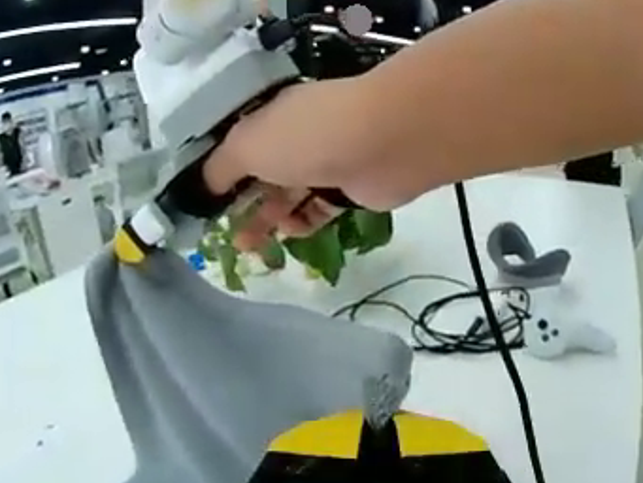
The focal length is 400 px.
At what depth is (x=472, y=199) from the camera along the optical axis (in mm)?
1234

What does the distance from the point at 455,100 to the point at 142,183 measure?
9.325 feet

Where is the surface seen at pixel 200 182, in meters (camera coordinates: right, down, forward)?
(-0.063, -0.030, 0.198)

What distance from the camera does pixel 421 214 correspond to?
1.113m

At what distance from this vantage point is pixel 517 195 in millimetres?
1247

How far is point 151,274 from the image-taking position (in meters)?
0.254

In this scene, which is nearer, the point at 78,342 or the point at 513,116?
the point at 513,116

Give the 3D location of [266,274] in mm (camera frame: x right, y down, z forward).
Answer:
(-114, 68, 824)

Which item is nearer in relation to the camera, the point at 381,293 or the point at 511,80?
the point at 511,80

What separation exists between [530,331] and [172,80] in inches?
20.22

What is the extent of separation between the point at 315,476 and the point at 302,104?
0.130 metres

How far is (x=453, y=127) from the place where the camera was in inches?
4.88

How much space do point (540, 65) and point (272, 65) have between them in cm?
12.7

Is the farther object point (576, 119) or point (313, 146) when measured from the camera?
point (313, 146)

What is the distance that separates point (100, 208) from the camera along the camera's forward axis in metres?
2.457

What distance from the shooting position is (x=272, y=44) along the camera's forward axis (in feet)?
0.593

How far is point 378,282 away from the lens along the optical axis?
2.436 feet

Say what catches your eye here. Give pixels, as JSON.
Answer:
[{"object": "grey towel", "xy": [210, 376]}]
